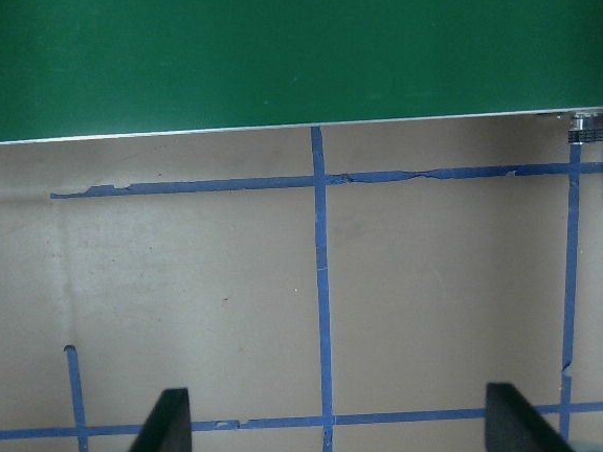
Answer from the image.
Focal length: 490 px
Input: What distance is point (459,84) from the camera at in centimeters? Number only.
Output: 36.6
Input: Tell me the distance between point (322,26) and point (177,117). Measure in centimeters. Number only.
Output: 12.8
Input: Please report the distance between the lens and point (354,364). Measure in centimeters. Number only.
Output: 48.1
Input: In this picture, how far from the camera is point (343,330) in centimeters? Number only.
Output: 47.5
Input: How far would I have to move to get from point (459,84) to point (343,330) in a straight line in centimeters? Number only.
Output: 24.7
